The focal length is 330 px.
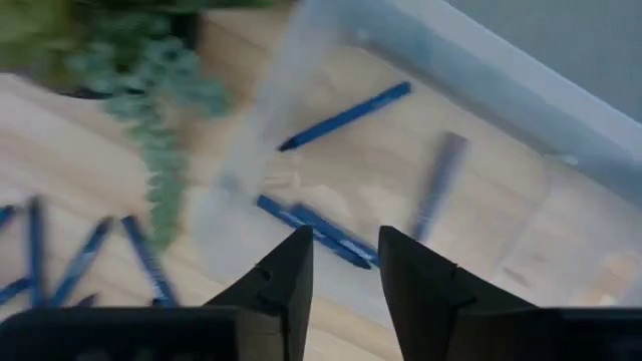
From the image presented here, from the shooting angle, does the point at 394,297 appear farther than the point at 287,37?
No

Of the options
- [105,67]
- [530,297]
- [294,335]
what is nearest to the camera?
[294,335]

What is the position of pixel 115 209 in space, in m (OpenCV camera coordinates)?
(-0.136, 0.018, 0.217)

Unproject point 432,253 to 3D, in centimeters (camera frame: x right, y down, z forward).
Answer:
(2.9, 1.8, 8.4)

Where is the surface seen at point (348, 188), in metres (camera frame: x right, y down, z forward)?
(0.020, 0.004, 0.214)

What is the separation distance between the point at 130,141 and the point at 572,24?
0.286m

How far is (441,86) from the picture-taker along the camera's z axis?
0.657 feet

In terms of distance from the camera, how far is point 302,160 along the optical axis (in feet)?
0.691

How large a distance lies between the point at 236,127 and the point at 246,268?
0.314 ft

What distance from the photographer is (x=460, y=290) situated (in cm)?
6.4

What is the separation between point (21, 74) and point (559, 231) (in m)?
0.315

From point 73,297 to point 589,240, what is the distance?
1.188ft

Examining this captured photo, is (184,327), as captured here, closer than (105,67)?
Yes

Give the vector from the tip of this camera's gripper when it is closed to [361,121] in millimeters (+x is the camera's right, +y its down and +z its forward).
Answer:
(17, -57, 97)

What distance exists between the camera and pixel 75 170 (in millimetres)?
212

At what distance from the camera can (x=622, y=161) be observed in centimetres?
18.1

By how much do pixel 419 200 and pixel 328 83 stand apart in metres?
0.096

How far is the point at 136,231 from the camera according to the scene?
219 mm

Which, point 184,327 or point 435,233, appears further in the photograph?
point 435,233

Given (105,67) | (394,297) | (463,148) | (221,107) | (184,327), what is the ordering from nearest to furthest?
(184,327) → (394,297) → (105,67) → (221,107) → (463,148)

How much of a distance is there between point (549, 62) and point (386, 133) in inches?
4.33

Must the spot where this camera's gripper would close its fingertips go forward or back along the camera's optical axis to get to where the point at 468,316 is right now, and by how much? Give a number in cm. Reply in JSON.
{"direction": "back", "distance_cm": 5.3}

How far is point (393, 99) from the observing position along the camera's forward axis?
20.4cm

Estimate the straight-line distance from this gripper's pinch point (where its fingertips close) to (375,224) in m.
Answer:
0.114

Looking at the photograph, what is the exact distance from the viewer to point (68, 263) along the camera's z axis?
0.223 m

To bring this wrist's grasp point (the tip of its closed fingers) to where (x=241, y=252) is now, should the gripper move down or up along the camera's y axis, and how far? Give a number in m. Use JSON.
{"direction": "down", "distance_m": 0.029}

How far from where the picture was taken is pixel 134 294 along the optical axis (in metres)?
0.228
